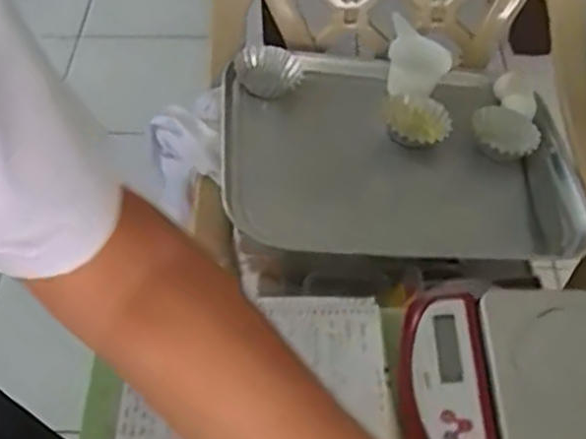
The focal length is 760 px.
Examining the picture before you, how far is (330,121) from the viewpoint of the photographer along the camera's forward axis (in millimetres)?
1020

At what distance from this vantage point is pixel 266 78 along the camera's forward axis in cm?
106.4

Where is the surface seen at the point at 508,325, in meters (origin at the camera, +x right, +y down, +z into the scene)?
(0.189, 0.093, 0.672)

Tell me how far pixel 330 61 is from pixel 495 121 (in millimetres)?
244

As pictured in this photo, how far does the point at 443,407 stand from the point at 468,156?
49.0cm

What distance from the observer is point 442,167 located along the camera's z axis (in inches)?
38.82

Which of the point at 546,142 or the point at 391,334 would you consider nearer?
the point at 391,334

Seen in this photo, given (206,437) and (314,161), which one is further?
(314,161)

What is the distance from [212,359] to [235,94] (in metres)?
0.761

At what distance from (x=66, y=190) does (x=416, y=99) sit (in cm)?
82.0

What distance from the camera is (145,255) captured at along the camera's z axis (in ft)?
1.149

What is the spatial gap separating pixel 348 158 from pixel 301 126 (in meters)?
0.083

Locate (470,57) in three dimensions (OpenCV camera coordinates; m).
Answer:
(0.282, -0.258, 1.218)

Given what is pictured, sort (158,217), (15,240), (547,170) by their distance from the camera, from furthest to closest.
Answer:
(547,170) > (158,217) > (15,240)

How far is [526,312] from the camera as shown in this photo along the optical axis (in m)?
0.660

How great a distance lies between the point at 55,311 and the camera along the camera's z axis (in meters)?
0.345

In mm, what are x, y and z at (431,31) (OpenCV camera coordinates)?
(207, -280, 1141)

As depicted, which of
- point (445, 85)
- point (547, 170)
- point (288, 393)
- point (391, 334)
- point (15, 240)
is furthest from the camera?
point (445, 85)

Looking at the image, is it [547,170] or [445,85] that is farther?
[445,85]

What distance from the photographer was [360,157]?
996 mm

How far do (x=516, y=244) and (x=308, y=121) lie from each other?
32.2cm

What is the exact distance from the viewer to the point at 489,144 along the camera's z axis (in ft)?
3.333

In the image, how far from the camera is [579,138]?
1.149 meters
